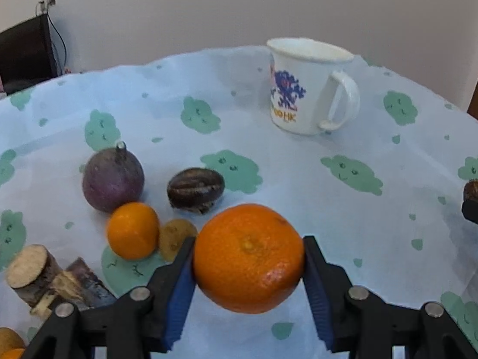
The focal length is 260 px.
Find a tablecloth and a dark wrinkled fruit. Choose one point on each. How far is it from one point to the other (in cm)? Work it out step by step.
Tablecloth: at (344, 226), depth: about 19.1 cm
Dark wrinkled fruit: at (195, 189), depth: about 18.0 cm
Gap across the image: about 11.4 cm
Depth gap = 19.1 - 18.0 = 1.1 cm
Straight-line distance = sqrt(gap across the image^2 + depth gap^2) = sqrt(11.4^2 + 1.1^2) = 11.5 cm
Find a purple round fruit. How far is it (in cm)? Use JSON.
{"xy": [113, 179], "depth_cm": 16.6}
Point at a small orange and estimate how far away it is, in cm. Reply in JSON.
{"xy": [133, 230], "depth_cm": 14.7}
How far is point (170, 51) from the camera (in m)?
1.185
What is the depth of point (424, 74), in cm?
101.7
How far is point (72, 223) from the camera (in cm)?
17.2
